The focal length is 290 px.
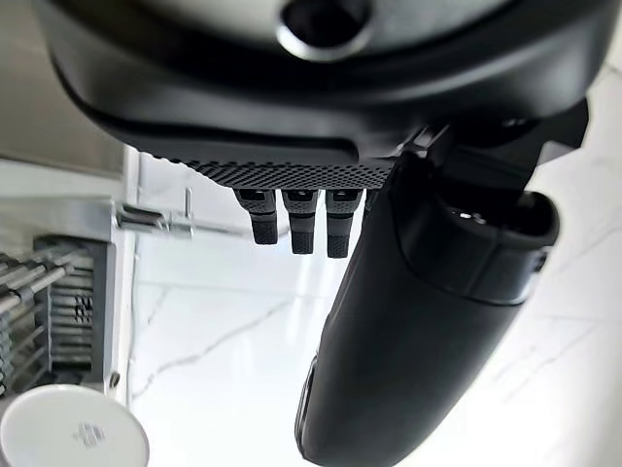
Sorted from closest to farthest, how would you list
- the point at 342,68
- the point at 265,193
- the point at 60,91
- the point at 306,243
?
1. the point at 342,68
2. the point at 265,193
3. the point at 306,243
4. the point at 60,91

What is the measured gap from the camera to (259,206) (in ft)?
0.465

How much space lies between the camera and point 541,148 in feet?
0.168

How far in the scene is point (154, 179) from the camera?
527mm

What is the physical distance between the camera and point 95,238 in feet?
1.298

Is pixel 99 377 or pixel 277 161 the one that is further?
pixel 99 377

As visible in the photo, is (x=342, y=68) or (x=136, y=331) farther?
(x=136, y=331)

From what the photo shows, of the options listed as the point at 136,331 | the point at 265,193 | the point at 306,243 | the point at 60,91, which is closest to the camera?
the point at 265,193

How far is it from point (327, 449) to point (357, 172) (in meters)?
0.087

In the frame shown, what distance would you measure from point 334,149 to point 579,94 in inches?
1.62

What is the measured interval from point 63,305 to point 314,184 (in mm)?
456

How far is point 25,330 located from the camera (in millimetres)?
342

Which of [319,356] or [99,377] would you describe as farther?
[99,377]

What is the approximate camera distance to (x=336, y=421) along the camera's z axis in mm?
89

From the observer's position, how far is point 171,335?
0.591 meters

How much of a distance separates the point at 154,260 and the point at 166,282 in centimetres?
4.9

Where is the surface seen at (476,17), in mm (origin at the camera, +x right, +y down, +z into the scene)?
(20, -30, 39)

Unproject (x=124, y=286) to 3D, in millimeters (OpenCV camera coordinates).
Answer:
(-350, 71, 518)

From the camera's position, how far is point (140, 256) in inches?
21.39

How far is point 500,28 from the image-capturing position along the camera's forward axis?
0.039 metres

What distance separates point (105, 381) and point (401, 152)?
539mm

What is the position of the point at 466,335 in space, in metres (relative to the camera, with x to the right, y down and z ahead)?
(0.030, 0.019, 0.064)
